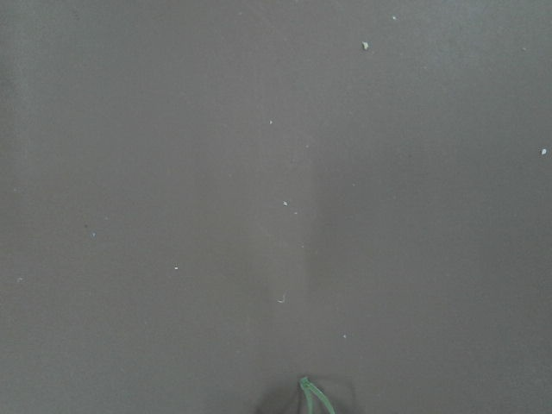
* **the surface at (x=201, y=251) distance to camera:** 22 centimetres
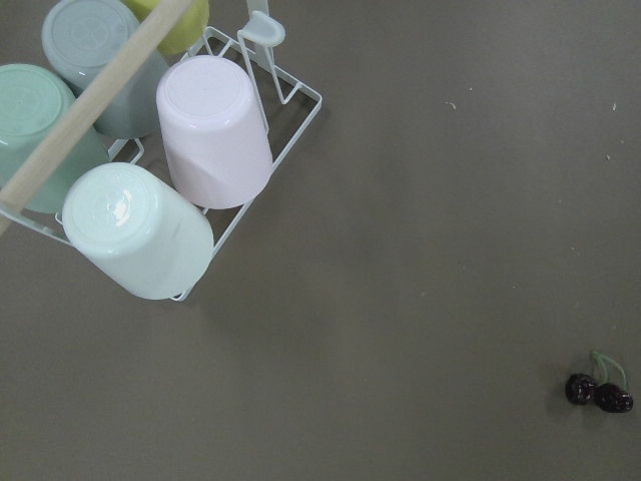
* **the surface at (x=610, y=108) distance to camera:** 46 centimetres
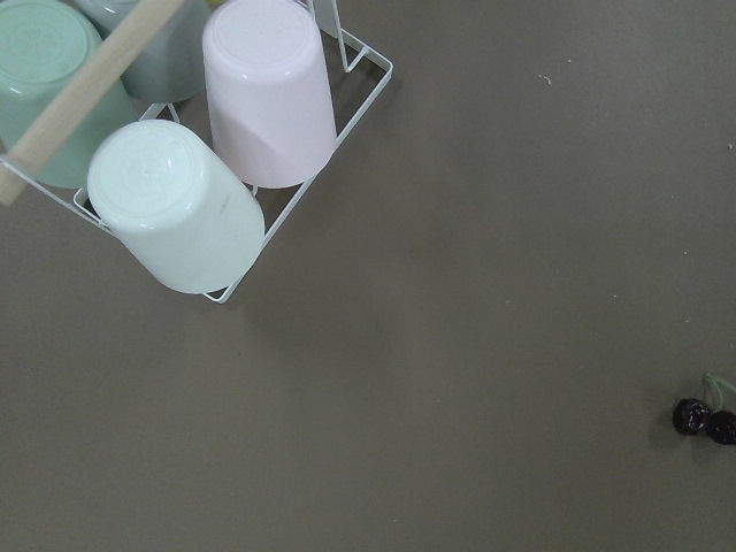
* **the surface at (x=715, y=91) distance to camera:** 44 centimetres
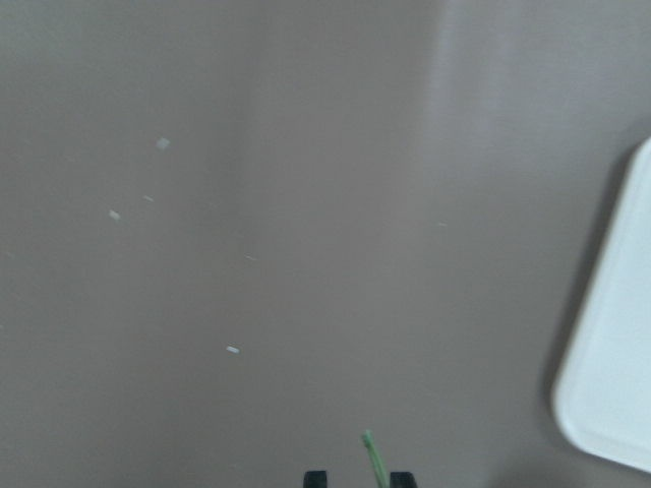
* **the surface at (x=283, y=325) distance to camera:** 28 centimetres
